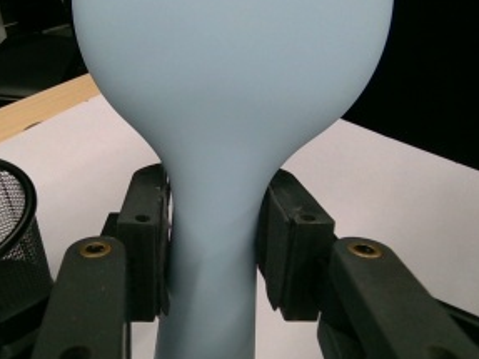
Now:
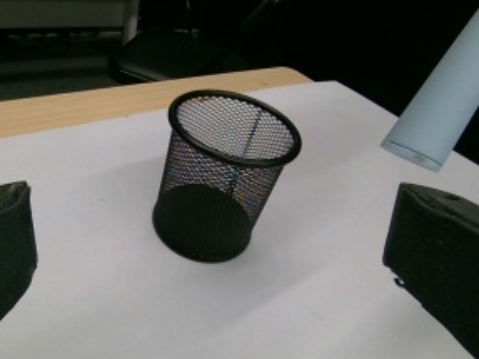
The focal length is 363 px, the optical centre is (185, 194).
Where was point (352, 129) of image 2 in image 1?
hidden
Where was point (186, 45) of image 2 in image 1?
[54, 47]
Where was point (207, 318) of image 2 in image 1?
out of view
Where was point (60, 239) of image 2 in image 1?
out of view
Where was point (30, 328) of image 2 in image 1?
out of view
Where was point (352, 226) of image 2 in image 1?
hidden
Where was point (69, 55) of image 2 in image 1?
out of view
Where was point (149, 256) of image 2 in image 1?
out of view
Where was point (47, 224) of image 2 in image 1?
out of view
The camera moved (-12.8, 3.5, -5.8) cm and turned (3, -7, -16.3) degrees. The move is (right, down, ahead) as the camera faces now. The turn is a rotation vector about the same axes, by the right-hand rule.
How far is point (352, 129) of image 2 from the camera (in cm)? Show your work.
Match in image 1: hidden, so can't triangulate
Depth ≈ 48.7 cm
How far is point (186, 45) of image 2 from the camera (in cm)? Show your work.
Match in image 1: (54, 47)
Lens distortion: small
With the camera's turn undone = (54, 47) rotated by (-3, 7, 16.3) degrees = (145, 49)
Disparity in x = 145 - 186 = -41 px
Pixels from centre = 145 - 185 = -40 px
Depth = (focal length · move right - pixels from centre · move ahead) / disparity = (363 · (-12.8) - (-40) · (-5.8)) / (-41) = (-4646.4 - 232) / (-41) = -4878.4 / (-41) = 119.0 cm
